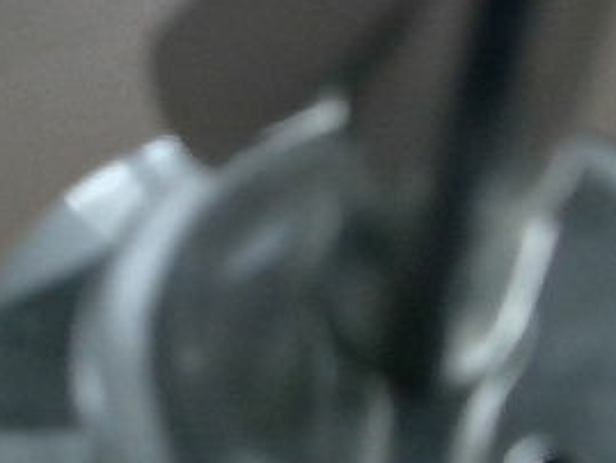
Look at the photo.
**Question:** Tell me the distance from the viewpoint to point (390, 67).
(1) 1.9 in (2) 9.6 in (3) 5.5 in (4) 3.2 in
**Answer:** 4

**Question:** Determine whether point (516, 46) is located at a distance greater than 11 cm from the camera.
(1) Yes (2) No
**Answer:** 2

